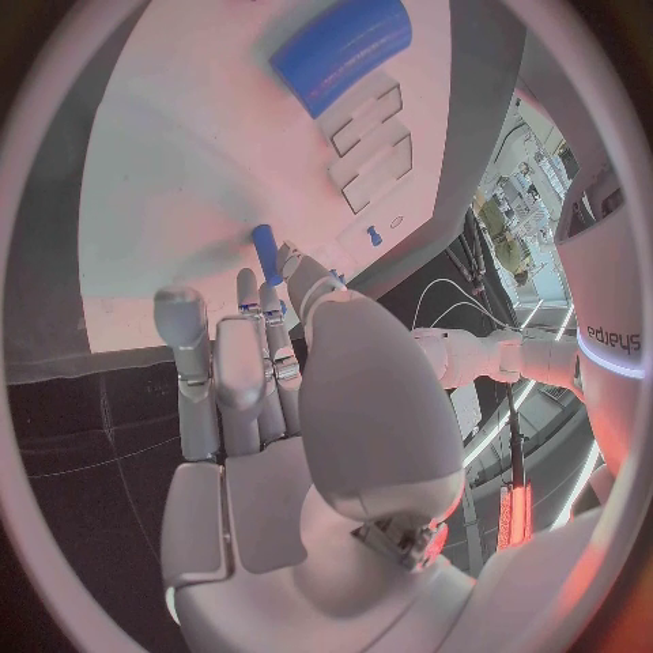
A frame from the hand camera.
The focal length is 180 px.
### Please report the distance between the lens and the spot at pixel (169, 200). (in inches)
3.1 in

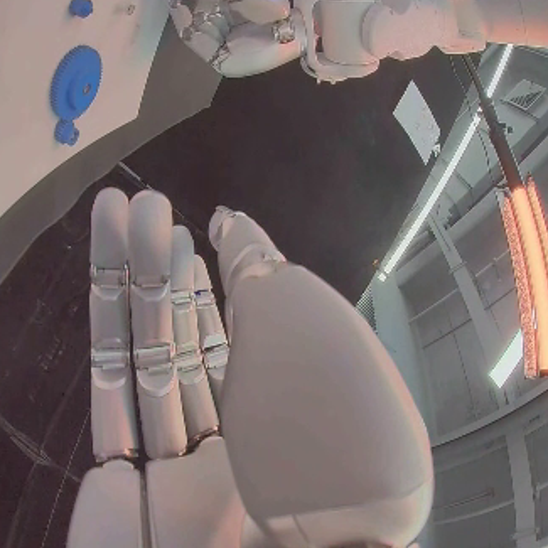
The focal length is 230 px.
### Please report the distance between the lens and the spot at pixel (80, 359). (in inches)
19.3 in

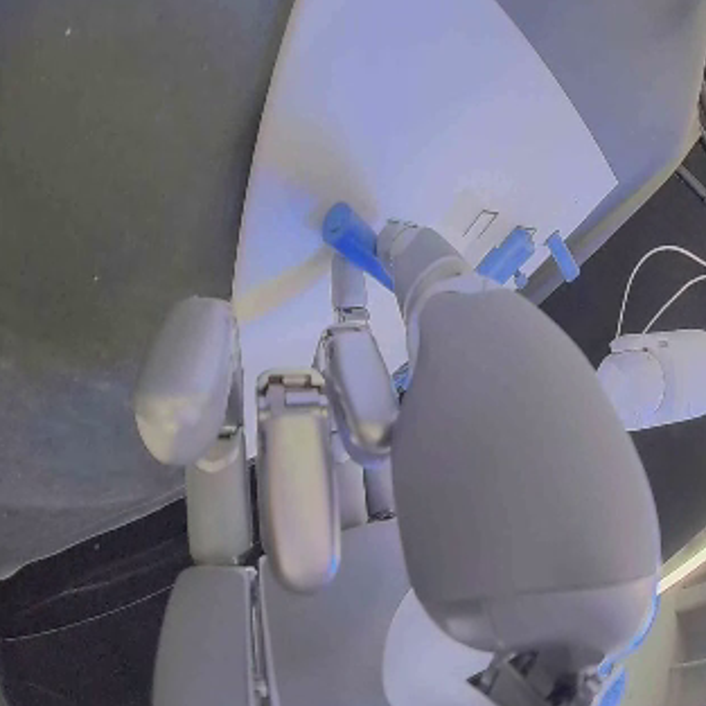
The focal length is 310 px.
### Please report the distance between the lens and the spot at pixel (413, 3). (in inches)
2.3 in

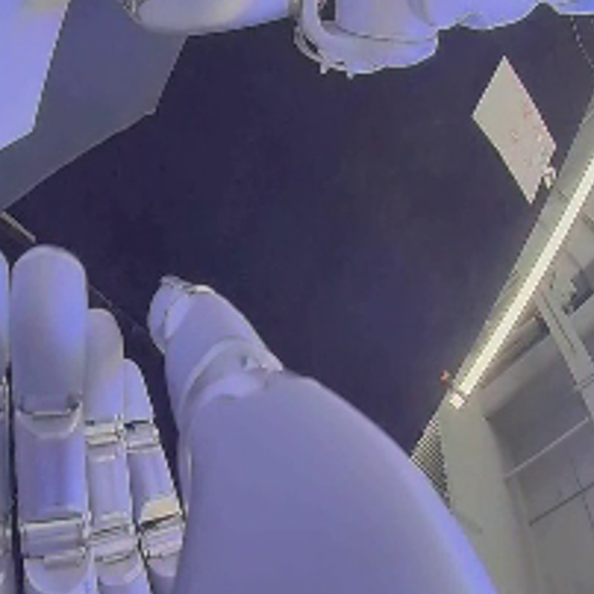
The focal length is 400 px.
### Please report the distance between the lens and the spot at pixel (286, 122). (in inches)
36.7 in

